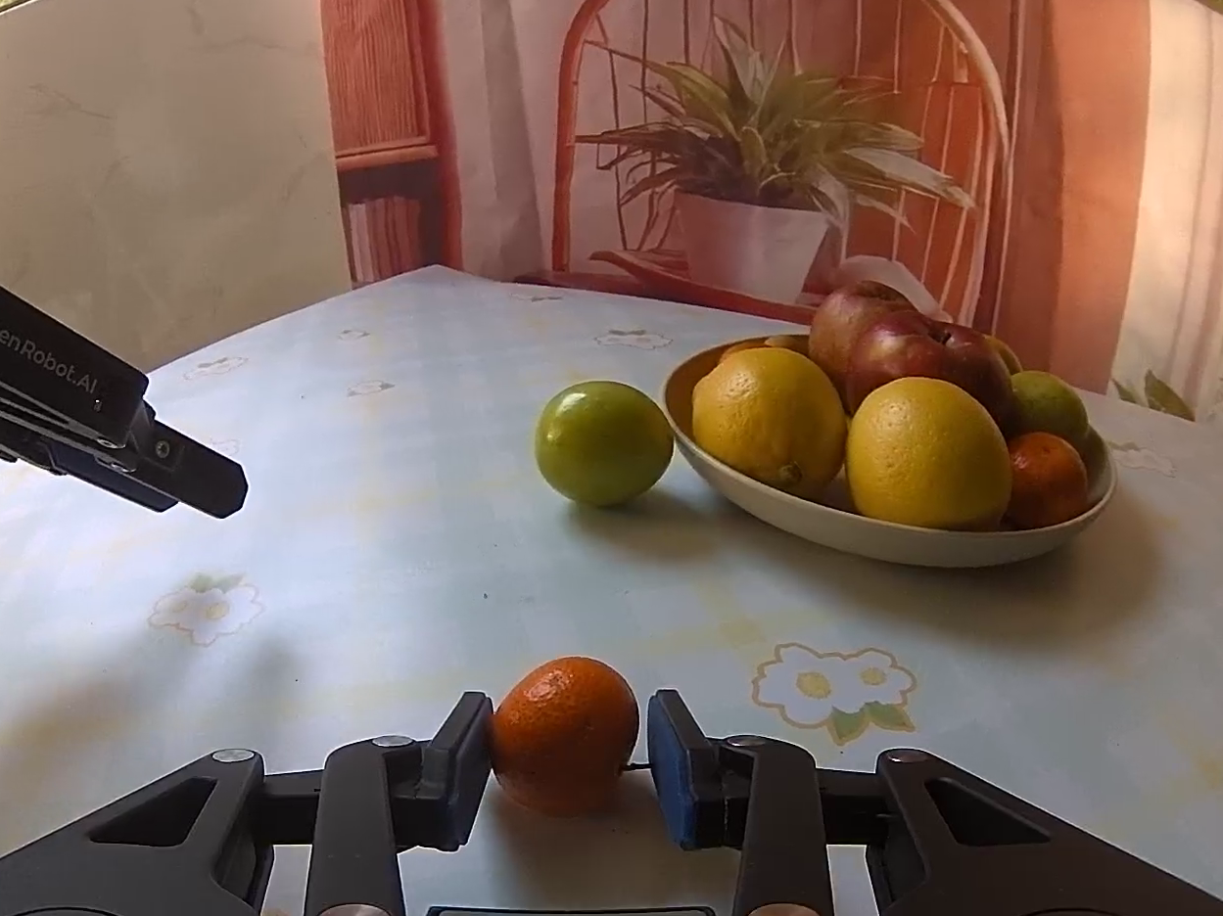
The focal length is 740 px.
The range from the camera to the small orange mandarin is 124 mm.
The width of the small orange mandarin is 26 mm.
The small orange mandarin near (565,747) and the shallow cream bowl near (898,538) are 132 mm apart.
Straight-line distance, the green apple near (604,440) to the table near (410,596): 83 mm.
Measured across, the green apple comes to 49 mm.
